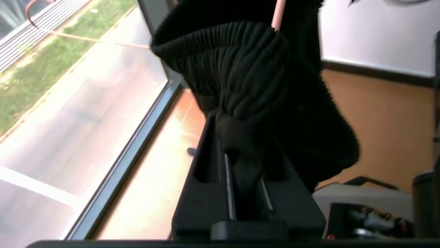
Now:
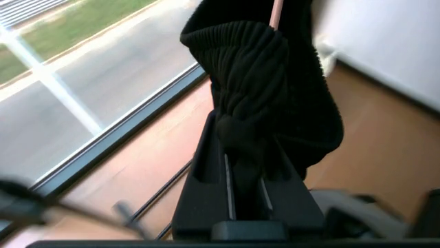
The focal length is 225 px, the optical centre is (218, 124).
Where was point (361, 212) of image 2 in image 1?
[360, 196]
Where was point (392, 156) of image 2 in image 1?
[367, 125]
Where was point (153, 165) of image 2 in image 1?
[144, 219]
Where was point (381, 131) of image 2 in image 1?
[349, 105]
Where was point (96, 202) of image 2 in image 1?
out of view
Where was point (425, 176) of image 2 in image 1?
[400, 134]
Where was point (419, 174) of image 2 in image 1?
[394, 134]
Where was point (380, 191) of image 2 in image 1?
[368, 163]
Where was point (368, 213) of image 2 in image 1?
[367, 195]
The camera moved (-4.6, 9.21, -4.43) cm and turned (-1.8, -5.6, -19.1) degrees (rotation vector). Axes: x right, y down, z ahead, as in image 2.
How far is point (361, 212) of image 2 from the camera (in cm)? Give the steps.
Match in image 1: (360, 196)
Lens distortion: small
With the camera's turn undone = (360, 196) rotated by (1.8, 5.6, 19.1) degrees = (357, 241)
Disparity in y = 241 - 212 = 29 px
Pixels from centre = 241 - 124 = 117 px
Depth = (focal length · move down - pixels from centre · move ahead) / disparity = (225 · 9.21 - 117 · (-4.43)) / 29 = (2072.25 - (-518.31)) / 29 = 2590.56 / 29 = 89.3 cm
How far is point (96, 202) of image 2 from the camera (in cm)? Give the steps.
Match in image 1: out of view, so can't triangulate
Estimated depth ≈ 117.1 cm
